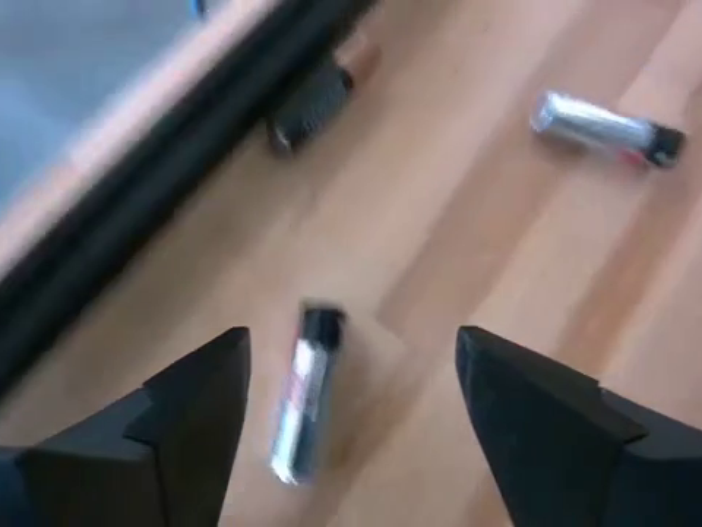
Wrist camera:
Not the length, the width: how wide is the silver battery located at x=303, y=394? around 1.2cm
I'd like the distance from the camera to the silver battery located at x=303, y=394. around 13.3cm
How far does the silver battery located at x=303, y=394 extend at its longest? around 4.9cm
